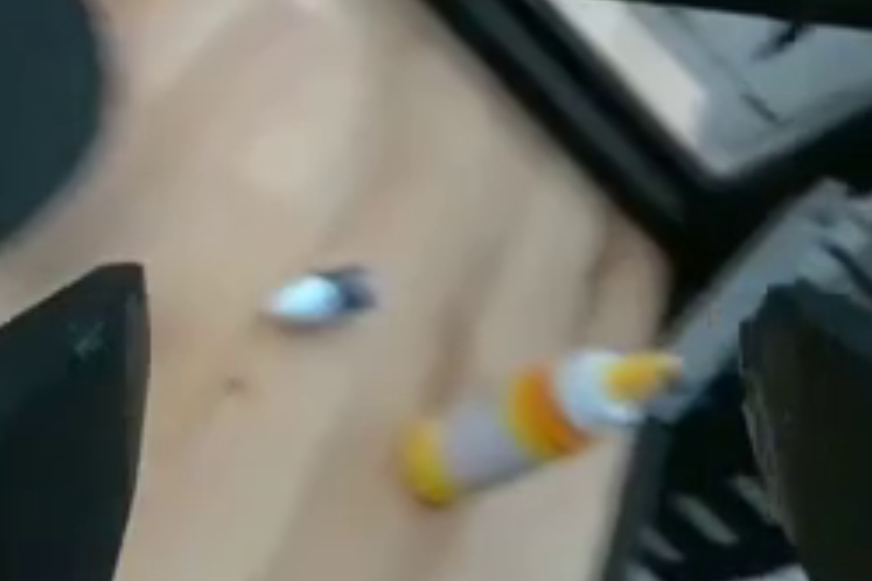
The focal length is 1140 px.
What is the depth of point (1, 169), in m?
0.360
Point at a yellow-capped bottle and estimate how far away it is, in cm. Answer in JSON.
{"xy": [576, 397], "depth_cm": 39.1}
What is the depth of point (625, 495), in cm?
52.2
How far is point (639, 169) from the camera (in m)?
0.645
